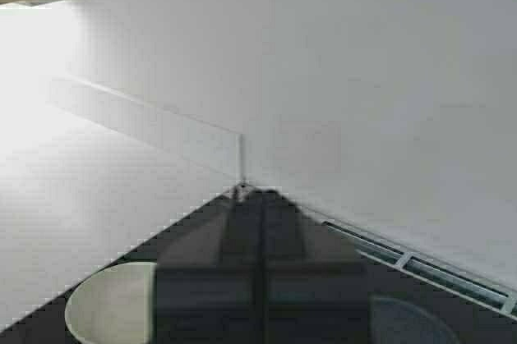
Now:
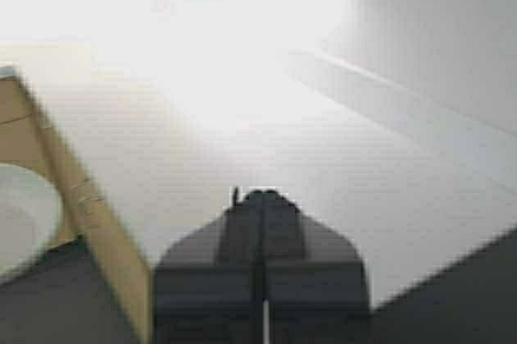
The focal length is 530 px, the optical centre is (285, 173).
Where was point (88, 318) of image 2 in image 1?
out of view
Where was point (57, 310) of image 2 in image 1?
out of view
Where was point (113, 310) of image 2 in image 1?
out of view
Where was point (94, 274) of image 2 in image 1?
out of view
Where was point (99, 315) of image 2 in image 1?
out of view
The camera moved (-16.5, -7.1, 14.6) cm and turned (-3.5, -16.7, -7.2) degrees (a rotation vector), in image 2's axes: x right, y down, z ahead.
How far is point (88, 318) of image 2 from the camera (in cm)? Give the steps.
Same point in image 1: out of view, so can't triangulate
Depth by eye ≈ 156.0 cm
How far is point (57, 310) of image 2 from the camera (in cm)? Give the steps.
Same point in image 1: out of view, so can't triangulate
Depth by eye ≈ 159.3 cm
